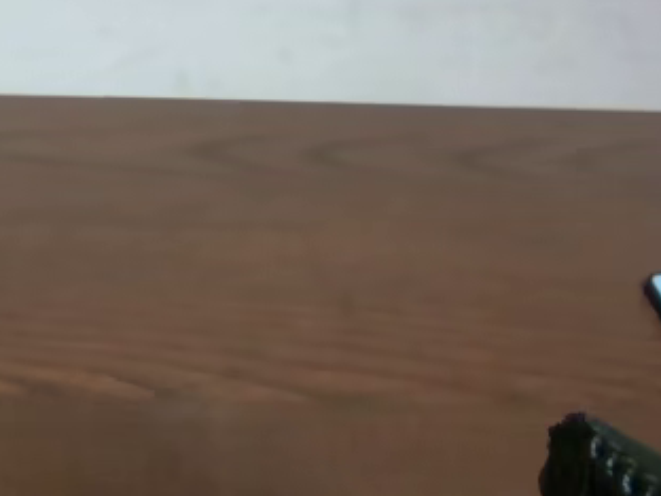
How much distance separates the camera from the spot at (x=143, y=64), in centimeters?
about 57 centimeters
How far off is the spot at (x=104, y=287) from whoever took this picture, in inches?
about 15 inches
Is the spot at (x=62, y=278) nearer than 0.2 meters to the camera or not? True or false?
false
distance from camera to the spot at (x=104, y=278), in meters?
about 0.38 meters
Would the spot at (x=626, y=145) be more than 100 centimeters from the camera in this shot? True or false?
false
